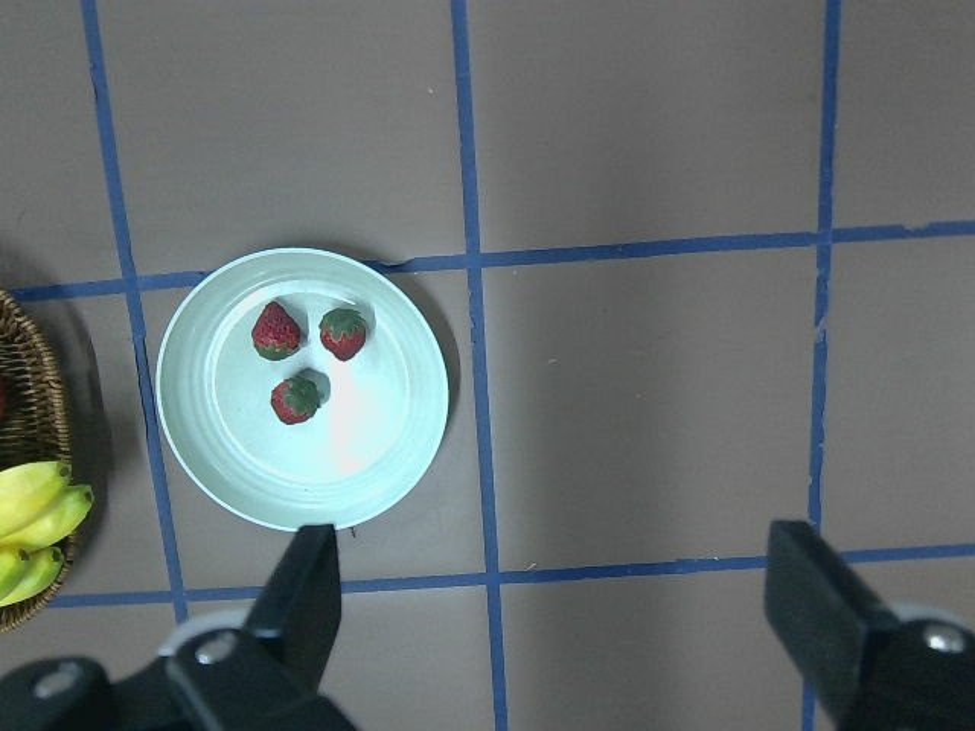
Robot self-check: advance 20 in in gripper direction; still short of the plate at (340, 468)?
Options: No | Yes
No
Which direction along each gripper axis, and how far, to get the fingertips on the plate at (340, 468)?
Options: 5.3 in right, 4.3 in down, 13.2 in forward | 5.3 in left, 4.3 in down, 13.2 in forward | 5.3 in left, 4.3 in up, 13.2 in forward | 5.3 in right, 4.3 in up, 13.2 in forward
5.3 in left, 4.3 in down, 13.2 in forward
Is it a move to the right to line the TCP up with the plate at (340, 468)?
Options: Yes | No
No
